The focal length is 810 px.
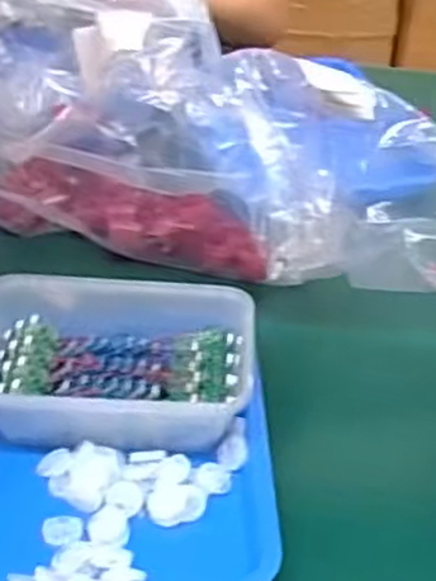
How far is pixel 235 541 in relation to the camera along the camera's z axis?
21.24 inches

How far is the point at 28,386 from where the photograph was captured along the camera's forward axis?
60.7 centimetres

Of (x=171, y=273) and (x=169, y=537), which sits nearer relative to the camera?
(x=169, y=537)

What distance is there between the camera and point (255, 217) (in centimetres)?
79.4

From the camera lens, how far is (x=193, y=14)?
883 mm

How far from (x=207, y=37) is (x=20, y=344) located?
0.434 meters

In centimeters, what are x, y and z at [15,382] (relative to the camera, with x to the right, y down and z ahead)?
(-14.7, 6.8, 59.9)

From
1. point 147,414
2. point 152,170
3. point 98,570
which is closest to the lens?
point 98,570

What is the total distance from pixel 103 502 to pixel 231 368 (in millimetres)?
149

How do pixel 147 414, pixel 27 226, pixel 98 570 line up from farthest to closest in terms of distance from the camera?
1. pixel 27 226
2. pixel 147 414
3. pixel 98 570

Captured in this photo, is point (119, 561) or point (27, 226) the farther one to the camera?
point (27, 226)

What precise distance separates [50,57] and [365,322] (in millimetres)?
478

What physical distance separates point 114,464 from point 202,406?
7.7 centimetres

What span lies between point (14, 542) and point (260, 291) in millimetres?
350

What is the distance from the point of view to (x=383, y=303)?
2.579ft

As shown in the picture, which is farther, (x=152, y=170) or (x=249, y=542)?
(x=152, y=170)

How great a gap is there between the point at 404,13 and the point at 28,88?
200.4 cm

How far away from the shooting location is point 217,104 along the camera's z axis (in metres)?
0.833

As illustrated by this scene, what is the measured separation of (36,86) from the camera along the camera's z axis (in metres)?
0.950

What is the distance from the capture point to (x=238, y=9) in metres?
1.297

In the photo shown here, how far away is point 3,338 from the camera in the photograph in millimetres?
660

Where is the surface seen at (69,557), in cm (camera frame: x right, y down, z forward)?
(-9.7, 17.3, 51.7)

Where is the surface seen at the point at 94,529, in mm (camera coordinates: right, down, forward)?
(-85, 164, 546)
